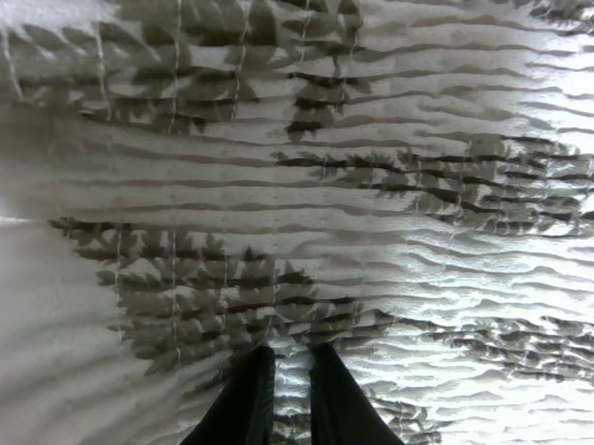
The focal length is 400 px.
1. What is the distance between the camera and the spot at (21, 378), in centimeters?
8.3
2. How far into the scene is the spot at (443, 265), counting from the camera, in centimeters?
8.9
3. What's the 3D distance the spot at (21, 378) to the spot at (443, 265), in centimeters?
9.4
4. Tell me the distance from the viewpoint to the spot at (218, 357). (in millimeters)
89
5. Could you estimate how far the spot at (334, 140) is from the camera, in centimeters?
7.9
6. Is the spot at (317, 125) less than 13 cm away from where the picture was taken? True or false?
True.
